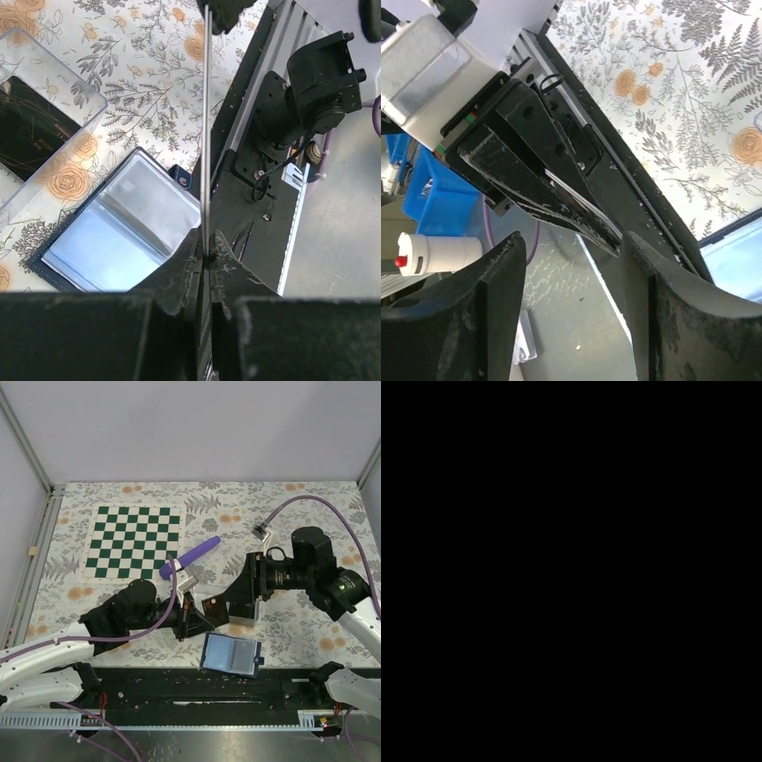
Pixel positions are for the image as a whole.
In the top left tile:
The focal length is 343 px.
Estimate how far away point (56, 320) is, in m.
0.032
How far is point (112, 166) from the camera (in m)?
0.348
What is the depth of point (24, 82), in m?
0.327
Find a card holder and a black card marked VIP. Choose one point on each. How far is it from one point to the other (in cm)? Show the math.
Card holder: at (122, 230), depth ≈ 32.5 cm
Black card marked VIP: at (15, 136), depth ≈ 30.2 cm
Offset across the image ≈ 12.5 cm
Depth offset = 32.5 - 30.2 = 2.3 cm
Straight-line distance = √(offset across the image² + depth offset²) = √(12.5² + 2.3²) = 12.7 cm
